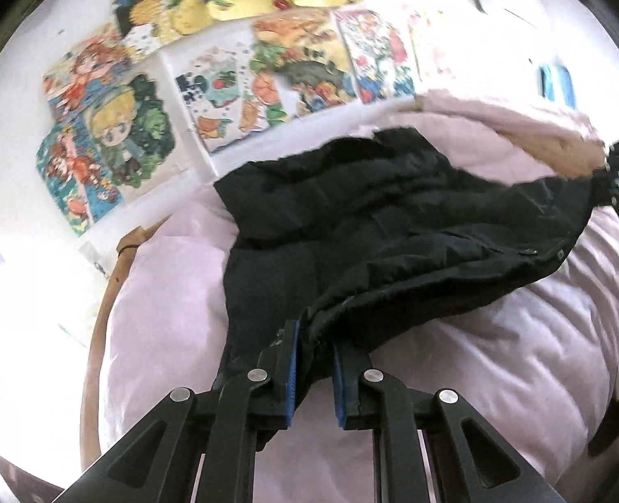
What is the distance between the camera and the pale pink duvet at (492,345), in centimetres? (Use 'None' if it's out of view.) Close to 16.0 centimeters.
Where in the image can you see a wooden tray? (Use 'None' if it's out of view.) None
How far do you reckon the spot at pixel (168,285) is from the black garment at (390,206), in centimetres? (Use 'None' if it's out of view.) Around 35.7 centimeters.
